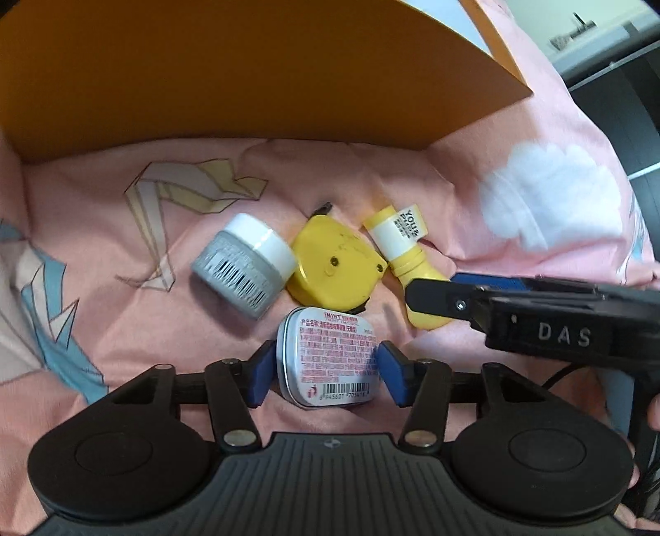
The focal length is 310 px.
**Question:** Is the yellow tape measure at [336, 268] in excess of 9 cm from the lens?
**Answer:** yep

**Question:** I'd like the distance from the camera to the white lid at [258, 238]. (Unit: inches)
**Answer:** approx. 5 in

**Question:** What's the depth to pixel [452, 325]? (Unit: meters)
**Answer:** approx. 0.18 m

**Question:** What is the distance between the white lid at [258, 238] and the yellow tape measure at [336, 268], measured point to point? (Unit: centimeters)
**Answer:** approx. 5 cm

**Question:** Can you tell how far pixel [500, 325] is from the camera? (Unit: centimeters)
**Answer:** approx. 11 cm

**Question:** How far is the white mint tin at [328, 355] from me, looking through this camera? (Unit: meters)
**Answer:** approx. 0.14 m

